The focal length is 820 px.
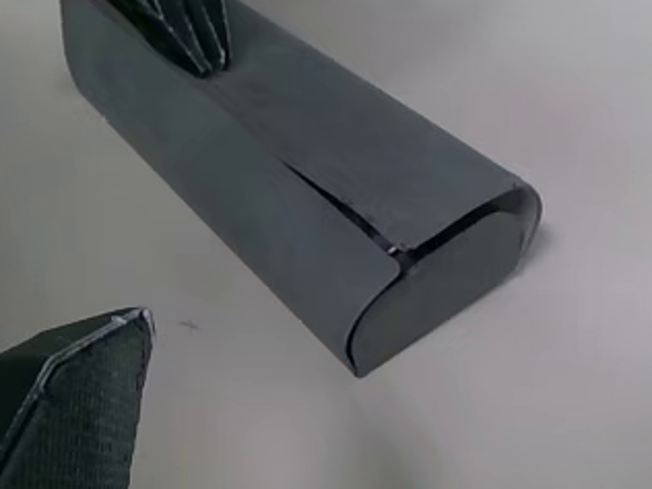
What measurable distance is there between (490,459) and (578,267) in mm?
69

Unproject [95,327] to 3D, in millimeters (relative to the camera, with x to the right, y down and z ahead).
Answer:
(-25, 9, 90)

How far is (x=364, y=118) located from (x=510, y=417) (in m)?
0.091

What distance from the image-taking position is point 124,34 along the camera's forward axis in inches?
9.83

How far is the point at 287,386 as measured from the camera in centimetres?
19.7

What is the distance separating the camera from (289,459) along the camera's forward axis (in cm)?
18.1

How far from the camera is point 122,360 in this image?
9.3 cm

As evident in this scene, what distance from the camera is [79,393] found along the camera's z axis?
7.9 centimetres

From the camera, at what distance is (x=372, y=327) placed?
19.4 centimetres

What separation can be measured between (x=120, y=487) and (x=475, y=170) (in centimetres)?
14.5

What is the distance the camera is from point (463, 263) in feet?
0.672

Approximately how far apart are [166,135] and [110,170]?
0.090ft

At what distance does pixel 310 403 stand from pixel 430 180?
0.063 meters

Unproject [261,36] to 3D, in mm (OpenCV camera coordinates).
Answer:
(-19, -64, 256)

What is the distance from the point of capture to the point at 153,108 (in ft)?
0.809

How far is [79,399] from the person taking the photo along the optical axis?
78 millimetres

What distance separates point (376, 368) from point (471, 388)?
0.078 ft

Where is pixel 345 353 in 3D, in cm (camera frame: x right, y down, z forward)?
(0.5, 2.6, 19.7)
